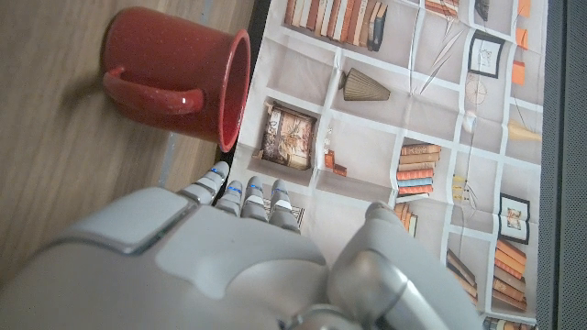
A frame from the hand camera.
Looking at point (523, 125) and the cup @ (179, 82), what sits nearer the lens is the cup @ (179, 82).
Measured in 3D, the distance from point (129, 84) to the cup @ (179, 82) is three centimetres.
The estimated depth of point (379, 22) from the camera is fifty-three centimetres.
distance from point (526, 267) to point (379, 22) is roughly seventy-one centimetres
Point (526, 267) has a depth from the camera of fifty-three centimetres.
Along the camera's viewing axis, point (505, 184) is fifty-five centimetres out.
In the comparison between point (129, 84) and point (441, 193), the closer to the camera is point (129, 84).
